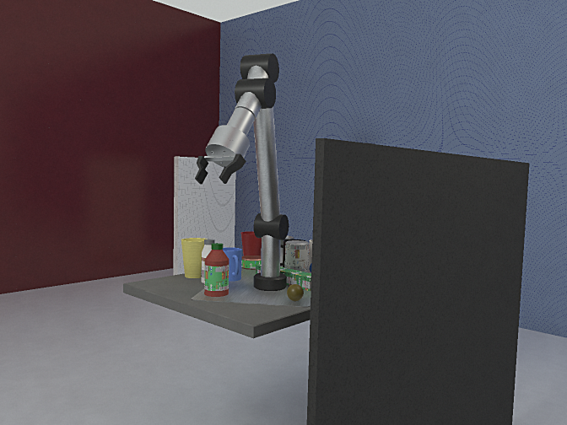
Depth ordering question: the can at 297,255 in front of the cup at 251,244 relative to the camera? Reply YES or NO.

YES

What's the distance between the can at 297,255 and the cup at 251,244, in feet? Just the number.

1.0

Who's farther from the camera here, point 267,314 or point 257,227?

point 257,227

